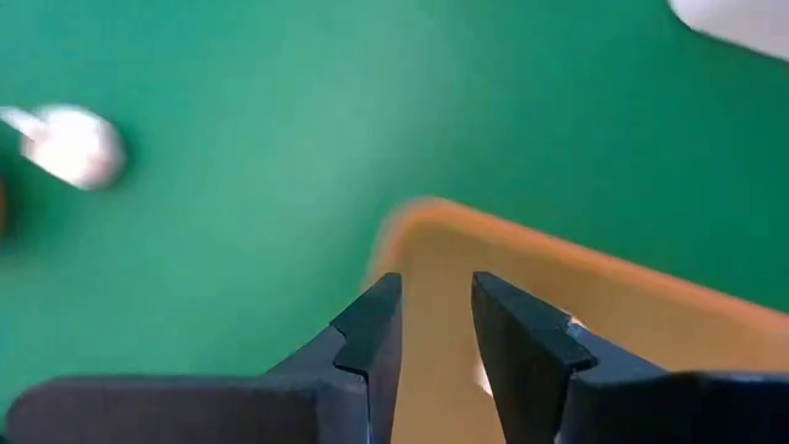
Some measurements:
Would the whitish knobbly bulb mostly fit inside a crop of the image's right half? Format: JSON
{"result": "no"}
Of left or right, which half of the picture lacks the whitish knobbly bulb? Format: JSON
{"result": "right"}
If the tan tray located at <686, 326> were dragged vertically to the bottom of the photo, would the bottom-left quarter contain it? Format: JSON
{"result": "no"}
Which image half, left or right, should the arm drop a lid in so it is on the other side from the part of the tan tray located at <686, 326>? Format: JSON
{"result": "left"}
